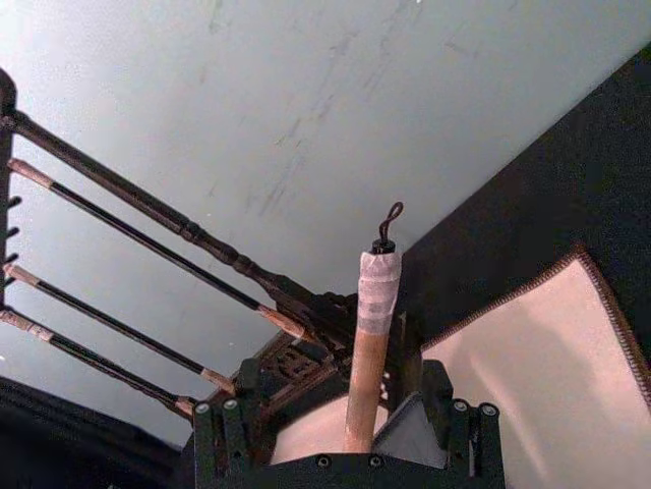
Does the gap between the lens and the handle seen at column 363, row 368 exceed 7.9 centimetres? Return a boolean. True
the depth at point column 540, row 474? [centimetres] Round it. 19
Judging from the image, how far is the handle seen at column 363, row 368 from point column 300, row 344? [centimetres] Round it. 17
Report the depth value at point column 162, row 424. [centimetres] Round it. 95
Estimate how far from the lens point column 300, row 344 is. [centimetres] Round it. 32
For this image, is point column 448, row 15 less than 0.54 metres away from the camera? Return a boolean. True
